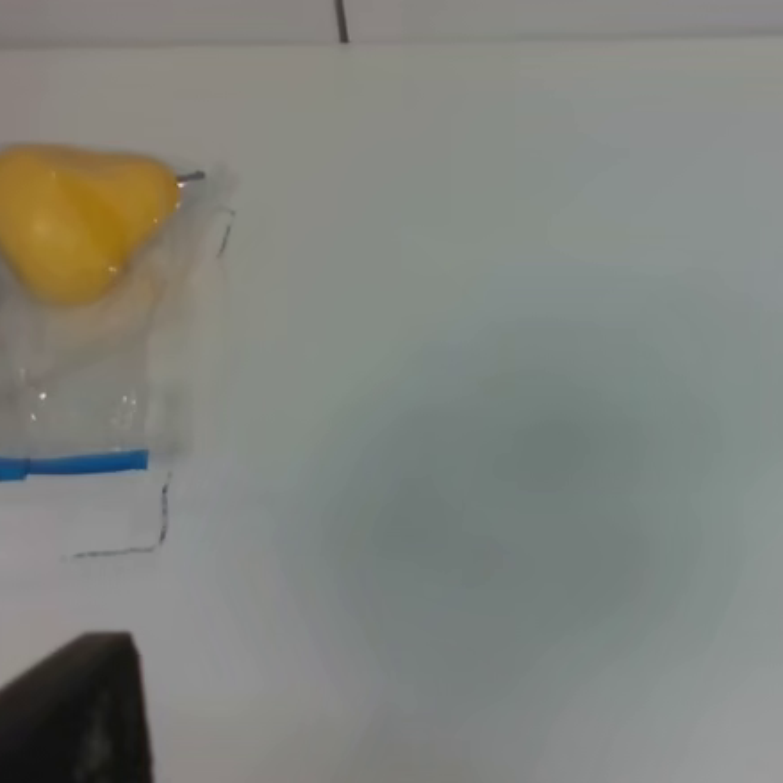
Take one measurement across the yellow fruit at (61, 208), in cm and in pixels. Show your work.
Actual size ≈ 7.6 cm
Opposite edges: (12, 267), (108, 154)
Apparent size = √((108 − 12)² + (267 − 154)²) = 148 px
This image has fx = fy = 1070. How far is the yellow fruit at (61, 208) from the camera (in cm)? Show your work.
Depth = focal length × actual size ÷ apparent size = 1070 × 7.6 ÷ 148 = 54.9 cm
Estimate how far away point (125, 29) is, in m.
0.726
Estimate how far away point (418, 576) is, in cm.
44.5
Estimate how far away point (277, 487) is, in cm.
47.9
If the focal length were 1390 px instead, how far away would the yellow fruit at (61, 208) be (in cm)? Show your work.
Depth = focal length × actual size ÷ apparent size = 1390 × 7.6 ÷ 148 = 71.4 cm
